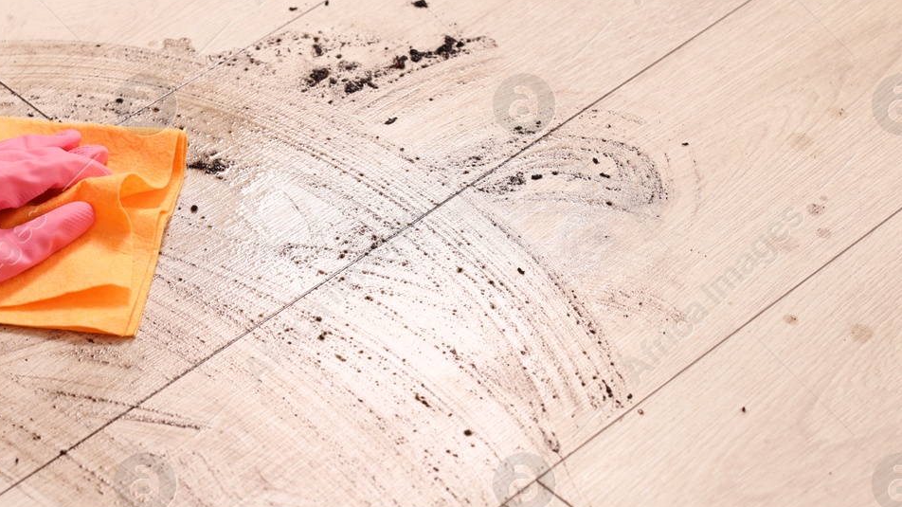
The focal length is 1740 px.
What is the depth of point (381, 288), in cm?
107.5
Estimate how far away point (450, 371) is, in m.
1.037
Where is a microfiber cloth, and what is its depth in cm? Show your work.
Location: (102, 249)
Endpoints: (24, 325), (135, 128)
Span in pixels = √((135 - 24)² + (325 - 128)²) = 226 px
True span ≈ 14.2 cm
Depth = focal length · true span / span in pixels = 1740 · 14.2 / 226 = 109.3 cm
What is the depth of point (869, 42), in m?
1.188
